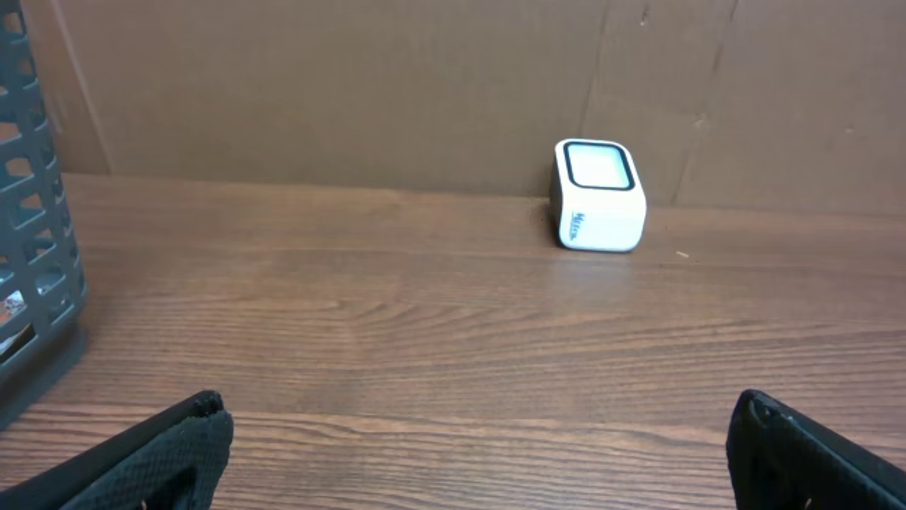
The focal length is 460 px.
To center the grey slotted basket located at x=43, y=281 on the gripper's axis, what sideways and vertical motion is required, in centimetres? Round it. Left 28 cm, down 8 cm
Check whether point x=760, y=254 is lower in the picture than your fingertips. No
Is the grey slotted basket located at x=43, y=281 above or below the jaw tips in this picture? Above
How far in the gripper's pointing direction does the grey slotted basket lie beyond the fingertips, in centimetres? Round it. Roughly 20 cm
